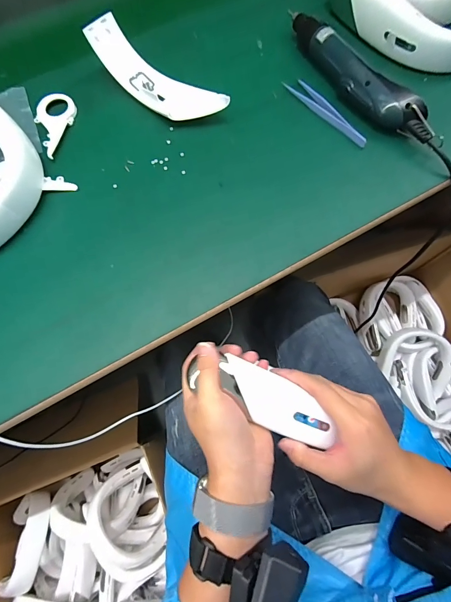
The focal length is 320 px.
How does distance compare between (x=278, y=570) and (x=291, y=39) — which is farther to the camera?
(x=291, y=39)

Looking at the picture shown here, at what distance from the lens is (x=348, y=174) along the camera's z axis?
14.16 inches

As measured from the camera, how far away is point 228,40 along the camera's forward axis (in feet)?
1.389

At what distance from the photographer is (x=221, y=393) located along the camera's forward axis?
0.978ft

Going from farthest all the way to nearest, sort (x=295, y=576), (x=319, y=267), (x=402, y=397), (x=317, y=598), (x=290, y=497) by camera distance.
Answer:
(x=319, y=267) > (x=402, y=397) > (x=290, y=497) > (x=317, y=598) > (x=295, y=576)

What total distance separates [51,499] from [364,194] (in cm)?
89.0

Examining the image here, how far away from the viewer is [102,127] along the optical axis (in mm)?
381

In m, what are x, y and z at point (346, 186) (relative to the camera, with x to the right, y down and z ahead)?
(0.136, -0.129, 0.356)

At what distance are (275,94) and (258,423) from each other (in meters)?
0.383

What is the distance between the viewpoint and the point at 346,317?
3.532ft

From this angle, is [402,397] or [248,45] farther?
[402,397]

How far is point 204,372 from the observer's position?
30.0 centimetres

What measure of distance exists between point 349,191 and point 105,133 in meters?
0.292

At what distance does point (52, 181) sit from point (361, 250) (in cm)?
109.5

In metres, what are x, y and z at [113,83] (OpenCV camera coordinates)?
(-0.138, -0.269, 0.393)

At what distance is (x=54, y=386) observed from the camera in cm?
30.7

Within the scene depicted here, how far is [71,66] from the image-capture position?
16.06 inches

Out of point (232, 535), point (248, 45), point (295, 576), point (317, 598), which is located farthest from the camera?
point (248, 45)

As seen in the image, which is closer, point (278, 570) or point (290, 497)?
point (278, 570)

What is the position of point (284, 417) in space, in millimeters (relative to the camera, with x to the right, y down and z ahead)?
(58, 115, 316)

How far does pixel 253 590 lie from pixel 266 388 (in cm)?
15.1

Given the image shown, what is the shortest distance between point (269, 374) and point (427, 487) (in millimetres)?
180

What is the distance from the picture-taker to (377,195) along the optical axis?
353 millimetres
